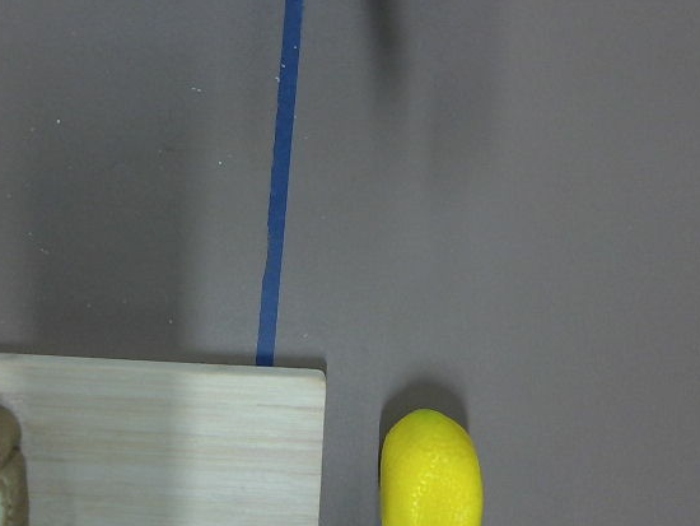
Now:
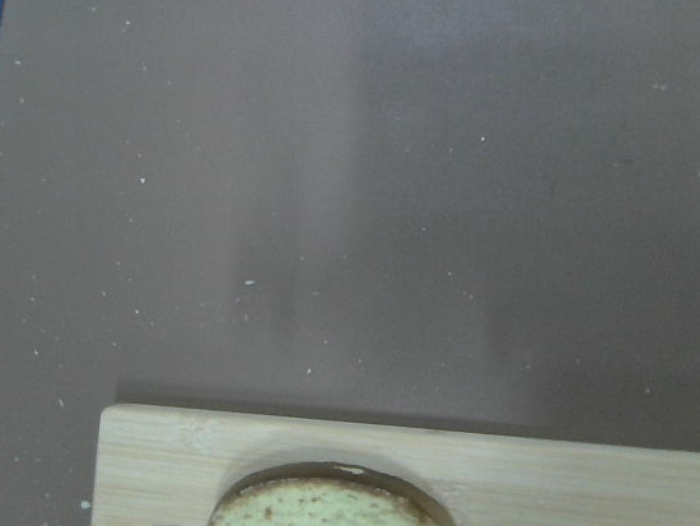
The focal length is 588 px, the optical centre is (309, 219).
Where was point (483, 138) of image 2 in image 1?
[58, 121]
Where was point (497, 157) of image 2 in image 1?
[68, 138]
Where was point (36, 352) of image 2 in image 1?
out of view
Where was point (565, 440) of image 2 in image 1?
[111, 357]
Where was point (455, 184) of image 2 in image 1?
[34, 159]
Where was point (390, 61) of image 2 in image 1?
out of view
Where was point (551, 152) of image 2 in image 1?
[111, 137]
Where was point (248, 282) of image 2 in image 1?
out of view
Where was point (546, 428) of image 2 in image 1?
[98, 350]
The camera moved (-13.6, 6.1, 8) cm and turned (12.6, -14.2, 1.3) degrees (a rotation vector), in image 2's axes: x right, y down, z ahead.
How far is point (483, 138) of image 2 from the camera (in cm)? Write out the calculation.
In image 1: (58, 121)
Lens distortion: small
With the camera's turn undone = (58, 121) rotated by (-12.6, 14.2, -1.3) degrees = (218, 258)
Shift in x = 218 - 483 = -265 px
Pixels from centre = 218 - 309 = -91 px
Depth = (focal length * move right - pixels from centre * move ahead) / shift = (588 * (-13.6) - (-91) * 8) / (-265) = (-7996.8 - (-728)) / (-265) = -7268.8 / (-265) = 27.4 cm
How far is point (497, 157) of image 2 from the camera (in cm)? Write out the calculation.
In image 1: (68, 138)
Lens distortion: small
With the camera's turn undone = (68, 138) rotated by (-12.6, 14.2, -1.3) degrees = (226, 273)
Shift in x = 226 - 497 = -271 px
Pixels from centre = 226 - 309 = -83 px
Depth = (focal length * move right - pixels from centre * move ahead) / shift = (588 * (-13.6) - (-83) * 8) / (-271) = (-7996.8 - (-664)) / (-271) = -7332.8 / (-271) = 27.1 cm
